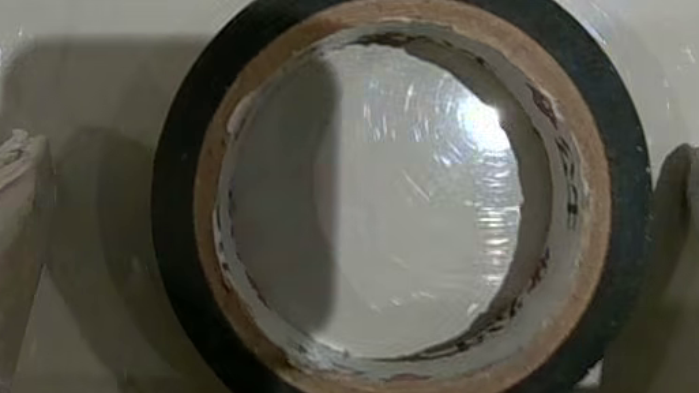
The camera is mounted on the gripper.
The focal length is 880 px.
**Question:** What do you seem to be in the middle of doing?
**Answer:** Probably reaching for a roll of tape.

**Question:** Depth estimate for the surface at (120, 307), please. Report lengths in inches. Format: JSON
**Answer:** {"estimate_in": 12}

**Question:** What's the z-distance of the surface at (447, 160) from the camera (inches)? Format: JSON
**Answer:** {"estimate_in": 12}

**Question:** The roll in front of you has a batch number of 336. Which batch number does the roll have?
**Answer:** Batch number 336.

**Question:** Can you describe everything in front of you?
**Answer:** A round roll with a dark outer band and a brown, cardboard-like core fills most of the view. It sits on a pale, shiny surface that shows scratches and a bright glare through the hole. Pale, worn-looking shapes poke in at the left and right edges, and a shadow falls over the left side.

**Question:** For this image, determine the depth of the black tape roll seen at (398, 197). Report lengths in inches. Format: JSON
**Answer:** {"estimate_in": 12}

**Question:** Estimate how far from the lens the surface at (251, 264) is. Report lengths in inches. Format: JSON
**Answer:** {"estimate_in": 12}

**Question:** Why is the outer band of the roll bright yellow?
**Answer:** It isn't yellow; it's very dark, close to black.

